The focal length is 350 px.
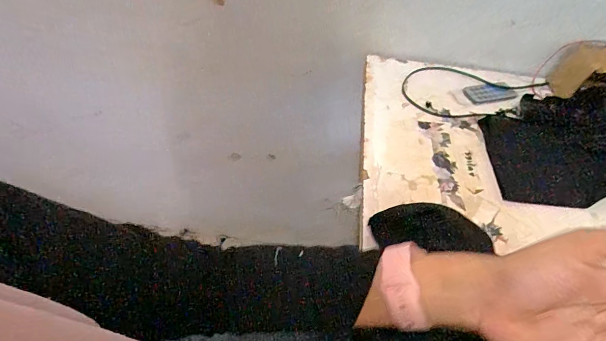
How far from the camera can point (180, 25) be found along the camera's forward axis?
35.3 cm

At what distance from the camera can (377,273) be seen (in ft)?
0.856

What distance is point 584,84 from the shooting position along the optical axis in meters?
0.521

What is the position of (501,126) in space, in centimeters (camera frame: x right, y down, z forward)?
(29.0, -6.3, 51.0)

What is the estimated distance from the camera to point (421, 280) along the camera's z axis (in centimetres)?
24.5

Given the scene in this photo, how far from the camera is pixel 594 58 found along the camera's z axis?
0.513 metres

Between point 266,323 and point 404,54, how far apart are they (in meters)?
0.483

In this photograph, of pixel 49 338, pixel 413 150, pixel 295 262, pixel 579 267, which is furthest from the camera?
pixel 413 150

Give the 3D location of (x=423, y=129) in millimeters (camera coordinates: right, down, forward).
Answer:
(176, -61, 511)

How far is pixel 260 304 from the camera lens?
12.75 inches

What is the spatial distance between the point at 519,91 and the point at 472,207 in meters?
0.250

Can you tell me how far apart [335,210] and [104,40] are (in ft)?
1.045

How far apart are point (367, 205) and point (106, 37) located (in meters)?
0.327

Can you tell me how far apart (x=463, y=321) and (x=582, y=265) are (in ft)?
0.257

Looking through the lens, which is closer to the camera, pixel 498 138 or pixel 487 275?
pixel 487 275

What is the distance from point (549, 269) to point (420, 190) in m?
0.242

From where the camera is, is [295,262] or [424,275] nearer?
[424,275]

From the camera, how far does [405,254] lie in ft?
0.866

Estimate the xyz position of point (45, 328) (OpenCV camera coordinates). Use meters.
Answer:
(-0.120, 0.074, 0.163)

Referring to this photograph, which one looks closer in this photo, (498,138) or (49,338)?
(49,338)

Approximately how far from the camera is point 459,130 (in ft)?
1.682

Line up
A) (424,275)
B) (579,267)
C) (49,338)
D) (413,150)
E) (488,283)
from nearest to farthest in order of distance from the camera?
(49,338), (579,267), (488,283), (424,275), (413,150)

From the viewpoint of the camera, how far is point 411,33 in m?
0.554
